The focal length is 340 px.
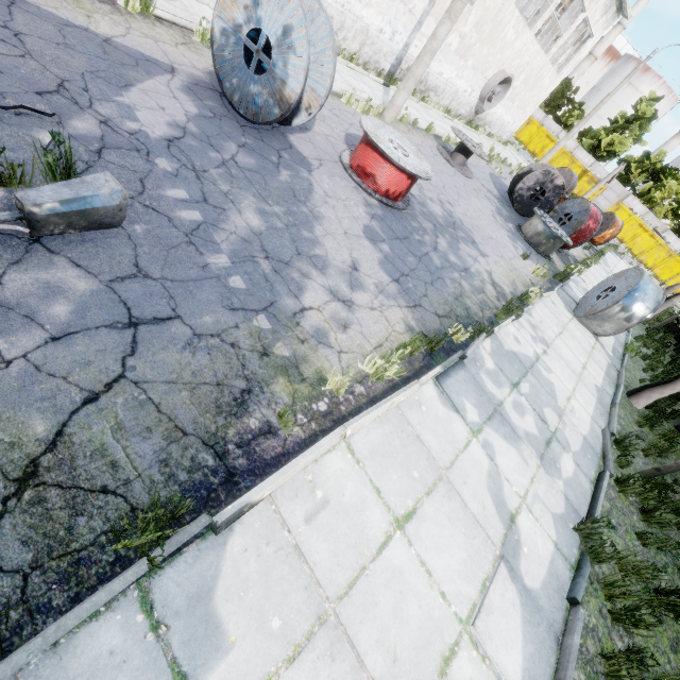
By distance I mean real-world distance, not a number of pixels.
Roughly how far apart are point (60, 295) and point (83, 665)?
256 centimetres

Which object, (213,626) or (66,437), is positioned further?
(66,437)

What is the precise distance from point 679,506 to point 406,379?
22.0ft

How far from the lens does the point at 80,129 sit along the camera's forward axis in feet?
13.3

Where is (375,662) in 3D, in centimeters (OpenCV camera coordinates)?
(27, 246, 259)

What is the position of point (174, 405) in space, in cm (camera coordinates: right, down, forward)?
(-139, 55, 286)

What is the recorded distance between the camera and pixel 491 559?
373 cm

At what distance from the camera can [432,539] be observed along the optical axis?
3.47 m

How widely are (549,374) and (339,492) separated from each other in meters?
6.21

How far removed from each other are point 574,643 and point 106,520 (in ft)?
15.0

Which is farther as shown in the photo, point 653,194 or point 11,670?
point 653,194

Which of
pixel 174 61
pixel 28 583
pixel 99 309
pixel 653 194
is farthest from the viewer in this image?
pixel 653 194

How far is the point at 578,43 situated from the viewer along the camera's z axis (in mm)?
25031

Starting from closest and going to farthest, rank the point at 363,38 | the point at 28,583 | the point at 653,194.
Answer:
the point at 28,583
the point at 363,38
the point at 653,194

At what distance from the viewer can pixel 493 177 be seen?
17.6m

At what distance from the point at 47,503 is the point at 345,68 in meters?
16.6

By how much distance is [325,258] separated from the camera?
5281 millimetres

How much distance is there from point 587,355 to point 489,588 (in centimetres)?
832

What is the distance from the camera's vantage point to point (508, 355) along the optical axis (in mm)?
6809

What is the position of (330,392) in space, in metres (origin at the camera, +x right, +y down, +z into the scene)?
(-0.10, 0.59, 3.84)

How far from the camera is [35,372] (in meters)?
2.47

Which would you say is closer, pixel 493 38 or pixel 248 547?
pixel 248 547

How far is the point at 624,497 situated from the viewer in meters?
6.07
